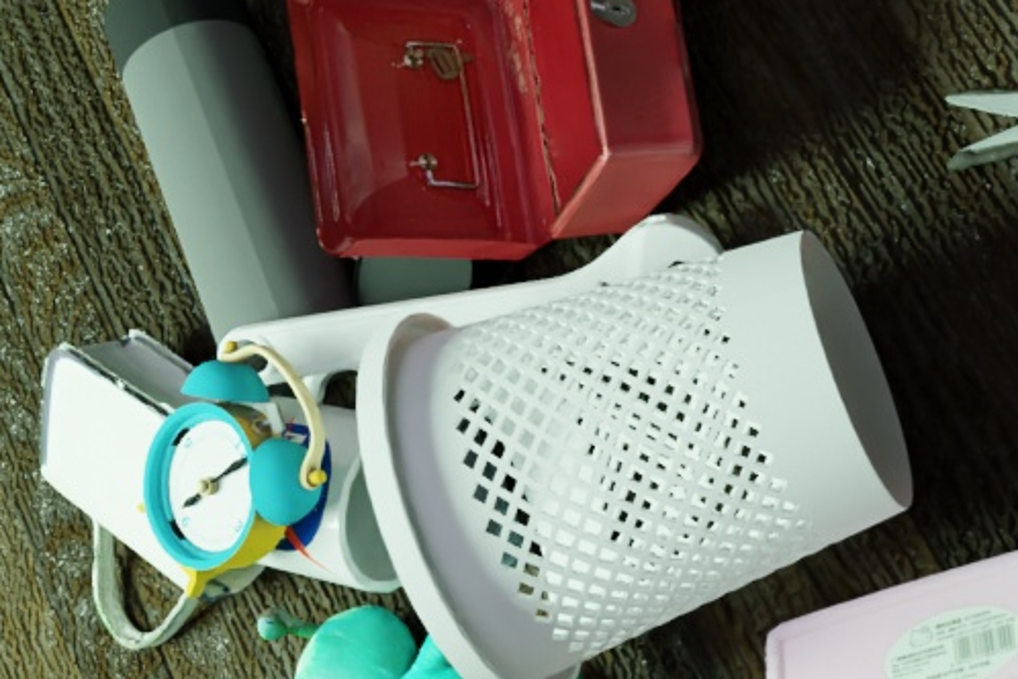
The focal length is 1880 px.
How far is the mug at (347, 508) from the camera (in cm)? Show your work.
Edges: (331, 405), (331, 583)
Physical size across the view ≈ 9.5 cm
Apparent size = 583 − 405 = 178 px
Distance = focal length × physical size ÷ apparent size = 1880 × 9.5 ÷ 178 = 100.3 cm
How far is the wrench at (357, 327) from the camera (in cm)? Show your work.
Edges: (219, 347), (691, 222)
Physical size across the view ≈ 24.9 cm
Apparent size = √((691 − 219)² + (347 − 222)²) = 488 px
Distance = focal length × physical size ÷ apparent size = 1880 × 24.9 ÷ 488 = 95.9 cm
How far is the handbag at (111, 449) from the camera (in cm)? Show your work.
Edges: (61, 344), (157, 647)
Physical size across the view ≈ 18.4 cm
Apparent size = √((157 − 61)² + (647 − 344)²) = 318 px
Distance = focal length × physical size ÷ apparent size = 1880 × 18.4 ÷ 318 = 108.8 cm
